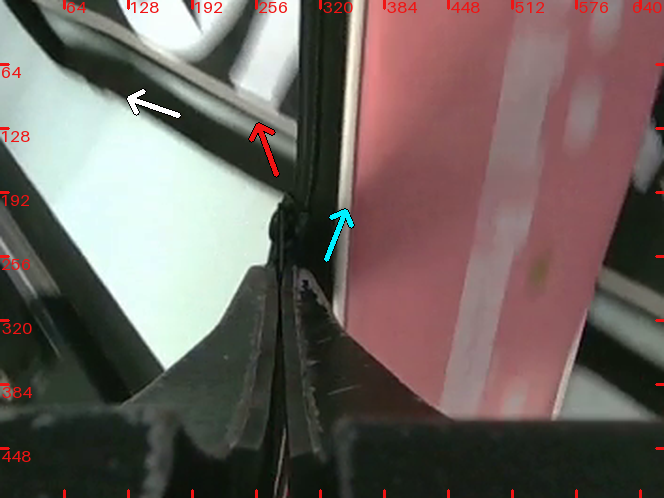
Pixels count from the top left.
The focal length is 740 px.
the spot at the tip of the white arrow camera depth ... 40.4 cm
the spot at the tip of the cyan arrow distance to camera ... 14.6 cm
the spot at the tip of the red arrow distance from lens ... 35.0 cm
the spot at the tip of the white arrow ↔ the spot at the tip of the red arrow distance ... 9.8 cm
